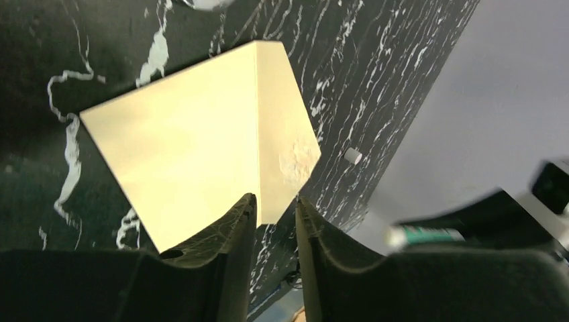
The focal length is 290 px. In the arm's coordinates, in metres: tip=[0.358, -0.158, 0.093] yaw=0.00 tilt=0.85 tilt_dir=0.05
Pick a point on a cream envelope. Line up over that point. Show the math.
Cream envelope: pixel (204, 139)
Spot straight below the gripper: (184, 132)
Gap right in the picture: about 0.013 m
Gap up in the picture: about -0.015 m
Picture right, in the arm's axes = (cos(yaw), sin(yaw)) = (cos(0.00), sin(0.00)) = (1.000, 0.000)
Picture up, in the arm's axes = (-sin(yaw), cos(yaw)) = (0.000, 1.000)
Move = gap right * picture right + gap up * picture up = 0.013 * (1.000, 0.000) + (-0.015) * (0.000, 1.000) = (0.013, -0.015) m
Target = tip + move = (0.358, -0.158) + (0.013, -0.015) = (0.371, -0.173) m
Length of the move = sqrt(0.013^2 + (-0.015)^2) = 0.01985 m
Already lined up (within 0.02 m)? 0.01985 < 0.02, so yes
